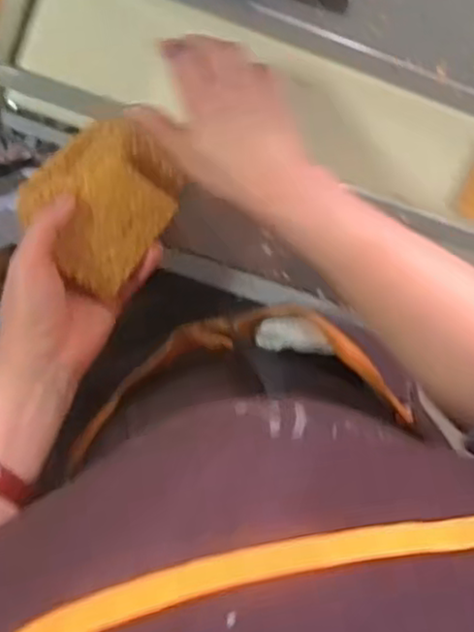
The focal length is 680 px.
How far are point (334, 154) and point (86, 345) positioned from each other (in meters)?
0.274

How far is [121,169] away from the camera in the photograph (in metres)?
0.492

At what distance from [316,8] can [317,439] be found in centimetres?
38.9

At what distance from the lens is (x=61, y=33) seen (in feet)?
1.817

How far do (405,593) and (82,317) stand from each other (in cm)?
31.7

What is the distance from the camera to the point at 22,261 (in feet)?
1.534

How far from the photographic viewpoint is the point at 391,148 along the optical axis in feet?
1.936

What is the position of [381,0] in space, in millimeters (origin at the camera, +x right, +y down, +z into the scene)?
(130, -283, 558)

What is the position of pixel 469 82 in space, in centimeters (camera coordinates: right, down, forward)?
(21.2, -21.3, 57.6)

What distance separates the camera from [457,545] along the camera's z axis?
255 millimetres

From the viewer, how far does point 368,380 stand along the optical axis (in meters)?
0.512

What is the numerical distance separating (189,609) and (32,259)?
0.290 metres

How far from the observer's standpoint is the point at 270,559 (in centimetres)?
25.3

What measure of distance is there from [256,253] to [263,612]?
410 millimetres

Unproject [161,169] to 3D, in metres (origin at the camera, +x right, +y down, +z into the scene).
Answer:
(-0.060, -0.120, 0.530)

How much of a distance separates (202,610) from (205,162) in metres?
0.303

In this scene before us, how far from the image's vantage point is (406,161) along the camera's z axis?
59.3cm

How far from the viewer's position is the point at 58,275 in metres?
0.479
